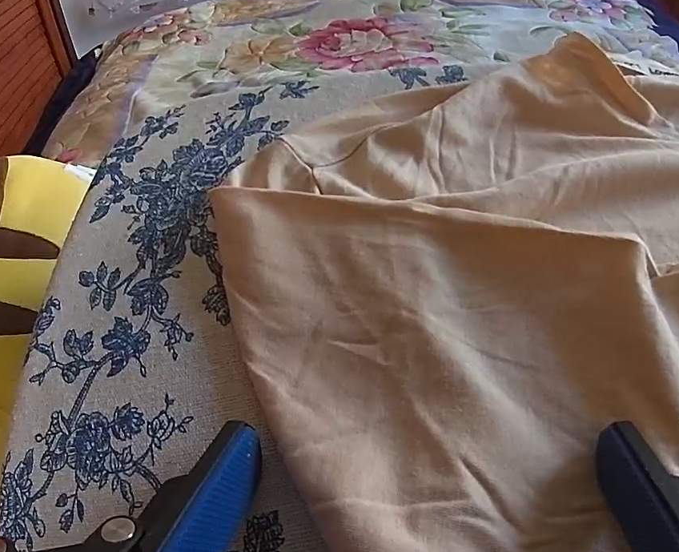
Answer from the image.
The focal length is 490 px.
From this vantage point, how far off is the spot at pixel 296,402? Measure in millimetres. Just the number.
121
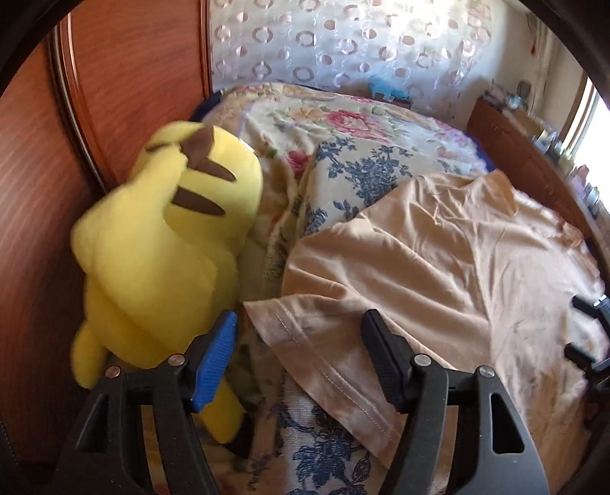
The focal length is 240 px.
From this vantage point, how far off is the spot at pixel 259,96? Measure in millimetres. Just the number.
846
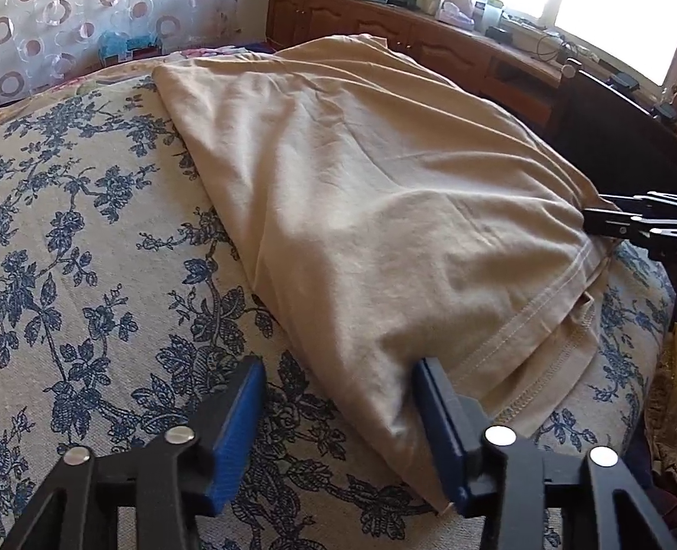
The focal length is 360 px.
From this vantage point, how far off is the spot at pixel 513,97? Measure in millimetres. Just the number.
1083
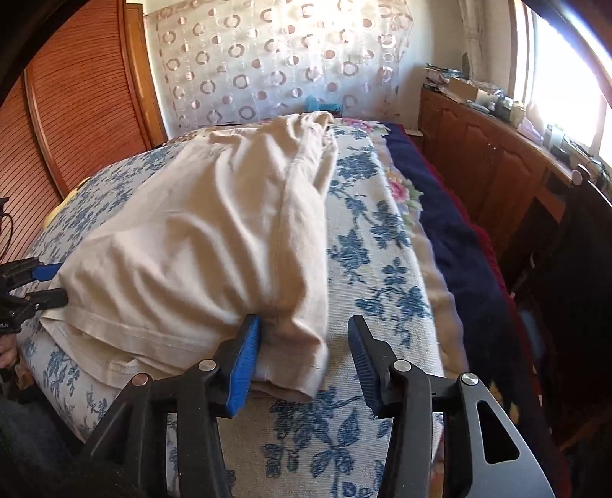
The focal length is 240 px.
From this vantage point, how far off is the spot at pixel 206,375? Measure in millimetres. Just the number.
70
